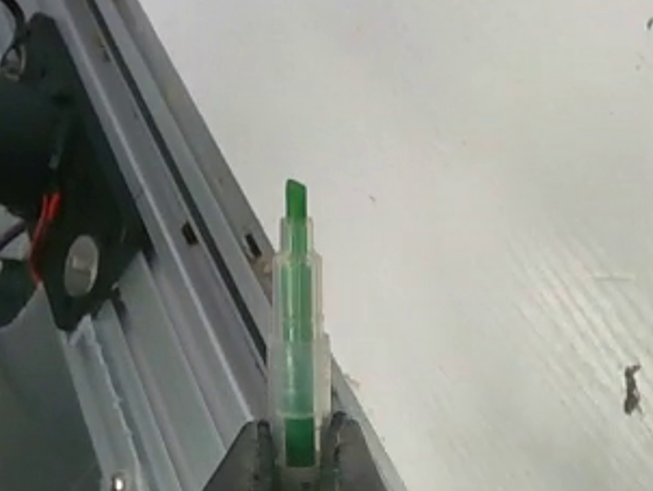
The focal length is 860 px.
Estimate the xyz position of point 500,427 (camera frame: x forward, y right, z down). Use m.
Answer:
(0.221, 0.046, 0.048)

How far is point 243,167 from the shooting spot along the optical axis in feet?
1.096

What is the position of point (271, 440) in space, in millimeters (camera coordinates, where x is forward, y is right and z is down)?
(128, -8, 30)

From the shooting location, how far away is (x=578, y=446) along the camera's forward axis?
204mm

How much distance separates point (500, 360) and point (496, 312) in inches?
0.52

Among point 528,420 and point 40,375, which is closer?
point 528,420

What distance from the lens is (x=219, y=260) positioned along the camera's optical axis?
13.09 inches

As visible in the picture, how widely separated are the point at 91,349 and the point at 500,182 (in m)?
0.221

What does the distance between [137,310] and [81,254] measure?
0.166 feet

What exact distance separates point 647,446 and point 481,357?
5.3 cm

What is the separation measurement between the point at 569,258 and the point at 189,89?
0.210 m

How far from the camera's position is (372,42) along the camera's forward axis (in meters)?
0.294

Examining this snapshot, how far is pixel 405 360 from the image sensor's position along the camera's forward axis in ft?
0.823

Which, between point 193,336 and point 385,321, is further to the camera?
point 193,336

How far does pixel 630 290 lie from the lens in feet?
0.668

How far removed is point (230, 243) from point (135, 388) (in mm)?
78

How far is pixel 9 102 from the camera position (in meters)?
0.405

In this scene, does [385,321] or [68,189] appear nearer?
[385,321]

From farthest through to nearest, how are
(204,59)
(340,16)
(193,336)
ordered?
(204,59) → (193,336) → (340,16)

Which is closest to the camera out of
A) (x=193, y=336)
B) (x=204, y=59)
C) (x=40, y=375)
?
(x=193, y=336)

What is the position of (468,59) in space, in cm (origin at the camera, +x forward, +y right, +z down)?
(26.0, 4.2, -5.5)

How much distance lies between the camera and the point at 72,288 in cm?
39.9

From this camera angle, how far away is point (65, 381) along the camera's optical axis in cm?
39.6
